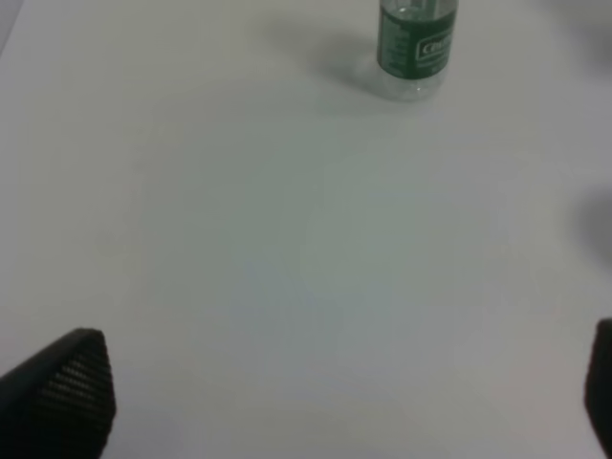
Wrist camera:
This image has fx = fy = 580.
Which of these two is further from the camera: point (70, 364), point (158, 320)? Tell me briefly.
Point (158, 320) is deeper.

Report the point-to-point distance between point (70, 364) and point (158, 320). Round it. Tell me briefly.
25 cm or so.

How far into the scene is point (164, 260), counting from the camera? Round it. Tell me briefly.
Depth: 37 cm.

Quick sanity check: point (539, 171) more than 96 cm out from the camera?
no

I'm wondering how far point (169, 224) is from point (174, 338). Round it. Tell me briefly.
It comes to 9 cm.

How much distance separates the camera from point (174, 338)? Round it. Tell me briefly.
Roughly 34 cm from the viewpoint.

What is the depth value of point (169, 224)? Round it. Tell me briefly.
About 39 cm from the camera.

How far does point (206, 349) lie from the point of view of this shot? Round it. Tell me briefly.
34 cm.

